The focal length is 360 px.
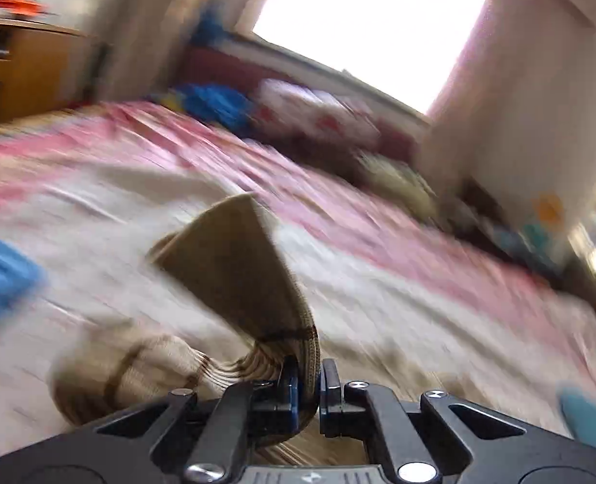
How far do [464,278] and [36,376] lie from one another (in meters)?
0.90

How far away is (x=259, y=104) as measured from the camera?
1.65m

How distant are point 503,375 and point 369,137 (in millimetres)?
1414

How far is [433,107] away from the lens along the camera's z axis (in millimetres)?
2043

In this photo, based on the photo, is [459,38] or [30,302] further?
[459,38]

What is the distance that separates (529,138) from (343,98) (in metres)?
1.28

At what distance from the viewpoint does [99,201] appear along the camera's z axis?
40.7 centimetres

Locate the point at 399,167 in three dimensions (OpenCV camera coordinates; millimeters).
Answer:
(514, -392, 1783)

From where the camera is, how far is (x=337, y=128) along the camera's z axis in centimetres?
164.5

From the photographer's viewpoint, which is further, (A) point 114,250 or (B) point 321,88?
(B) point 321,88

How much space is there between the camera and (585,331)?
2.782 feet

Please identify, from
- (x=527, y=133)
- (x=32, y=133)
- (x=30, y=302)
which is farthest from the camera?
(x=527, y=133)

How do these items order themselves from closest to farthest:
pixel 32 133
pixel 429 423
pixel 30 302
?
pixel 429 423 → pixel 30 302 → pixel 32 133

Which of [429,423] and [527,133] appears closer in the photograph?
[429,423]

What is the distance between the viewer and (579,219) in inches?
59.45

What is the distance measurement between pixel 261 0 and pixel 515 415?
2.49 m

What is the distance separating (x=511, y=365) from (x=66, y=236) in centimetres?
65.5

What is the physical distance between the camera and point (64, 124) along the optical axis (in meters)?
0.66

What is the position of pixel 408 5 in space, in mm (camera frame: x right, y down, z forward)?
(744, -1695, 2061)

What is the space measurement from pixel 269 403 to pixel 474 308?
70.1cm

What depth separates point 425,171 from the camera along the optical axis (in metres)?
2.11

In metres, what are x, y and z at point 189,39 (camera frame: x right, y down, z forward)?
(-0.687, -1.295, 1.955)

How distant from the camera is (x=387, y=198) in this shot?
1705 millimetres
